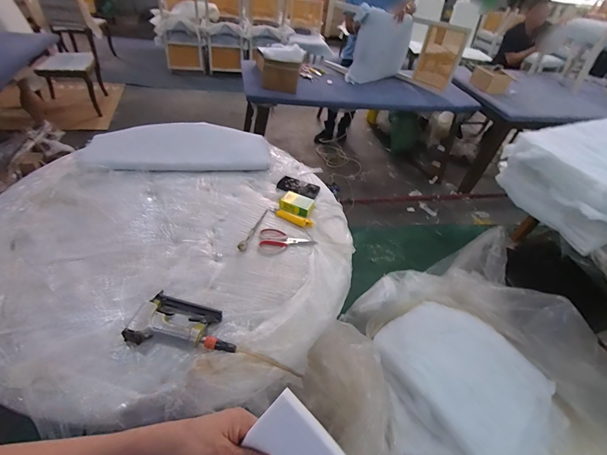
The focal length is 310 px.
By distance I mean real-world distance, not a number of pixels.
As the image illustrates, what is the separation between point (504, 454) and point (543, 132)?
128.6 centimetres

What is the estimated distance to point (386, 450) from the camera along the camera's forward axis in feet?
3.23

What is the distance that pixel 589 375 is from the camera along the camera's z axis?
1269 mm

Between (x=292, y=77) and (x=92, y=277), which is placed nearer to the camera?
(x=92, y=277)

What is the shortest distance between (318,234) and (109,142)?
927mm

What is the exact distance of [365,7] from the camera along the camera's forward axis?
2.10 meters

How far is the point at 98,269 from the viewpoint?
0.83m

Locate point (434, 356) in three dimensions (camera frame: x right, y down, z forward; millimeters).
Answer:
(512, 506, 1233)

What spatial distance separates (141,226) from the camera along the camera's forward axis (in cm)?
97.3

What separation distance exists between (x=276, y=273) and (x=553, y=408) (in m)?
1.21

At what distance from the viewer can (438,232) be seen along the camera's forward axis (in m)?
2.27

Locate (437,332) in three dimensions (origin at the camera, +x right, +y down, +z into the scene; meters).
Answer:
(0.555, 0.435, 1.312)

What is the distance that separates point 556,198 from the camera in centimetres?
128.1

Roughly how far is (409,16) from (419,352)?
2.27 m

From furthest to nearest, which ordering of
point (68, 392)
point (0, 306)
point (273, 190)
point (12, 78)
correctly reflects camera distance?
point (12, 78), point (273, 190), point (0, 306), point (68, 392)

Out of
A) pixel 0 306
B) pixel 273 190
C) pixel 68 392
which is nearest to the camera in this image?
pixel 68 392

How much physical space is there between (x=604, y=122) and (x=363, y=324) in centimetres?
147.6

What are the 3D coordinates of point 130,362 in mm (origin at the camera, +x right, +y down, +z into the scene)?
(-390, 305, 690)

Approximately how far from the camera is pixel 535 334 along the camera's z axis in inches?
51.81

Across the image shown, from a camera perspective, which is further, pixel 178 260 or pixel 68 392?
pixel 178 260

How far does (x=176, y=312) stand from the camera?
31.38 inches

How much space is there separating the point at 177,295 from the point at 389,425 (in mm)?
832

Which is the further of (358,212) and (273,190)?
(358,212)
